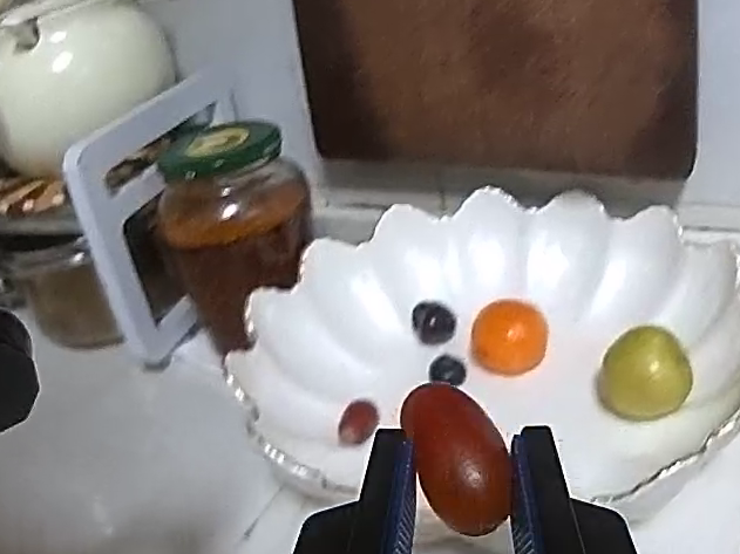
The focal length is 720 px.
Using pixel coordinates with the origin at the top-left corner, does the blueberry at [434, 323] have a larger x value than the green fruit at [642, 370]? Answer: No.
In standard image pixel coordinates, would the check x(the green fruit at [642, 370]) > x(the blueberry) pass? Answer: Yes.
